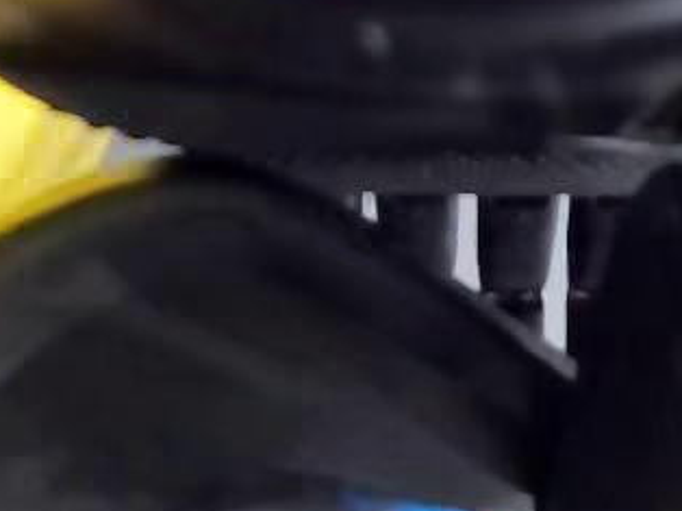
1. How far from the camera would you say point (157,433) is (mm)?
88 mm.
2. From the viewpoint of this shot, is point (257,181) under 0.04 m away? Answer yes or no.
No.
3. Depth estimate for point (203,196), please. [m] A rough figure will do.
0.08 m.
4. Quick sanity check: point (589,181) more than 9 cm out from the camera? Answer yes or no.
No.
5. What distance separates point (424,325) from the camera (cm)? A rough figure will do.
8 cm.
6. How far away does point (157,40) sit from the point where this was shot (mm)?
58 mm.
